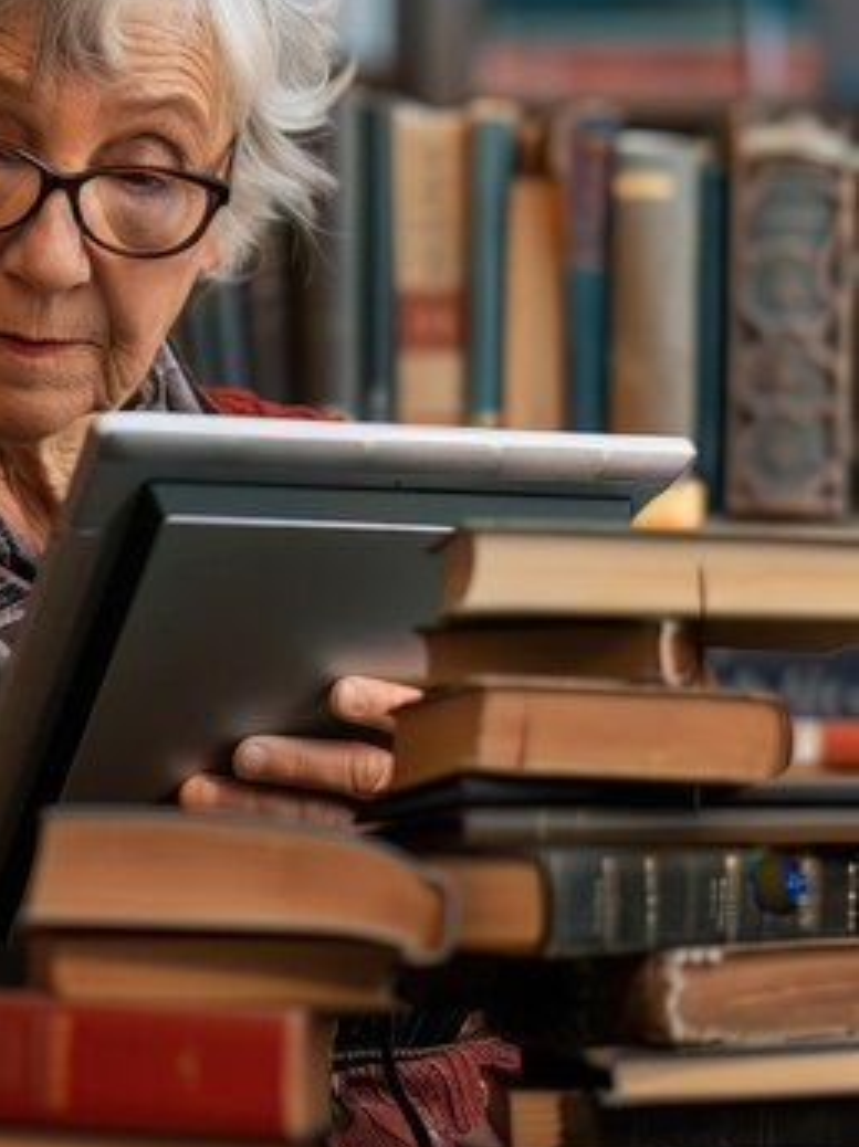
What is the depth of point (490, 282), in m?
2.94
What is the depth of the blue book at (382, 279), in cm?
294.1
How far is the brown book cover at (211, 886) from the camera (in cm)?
156.0
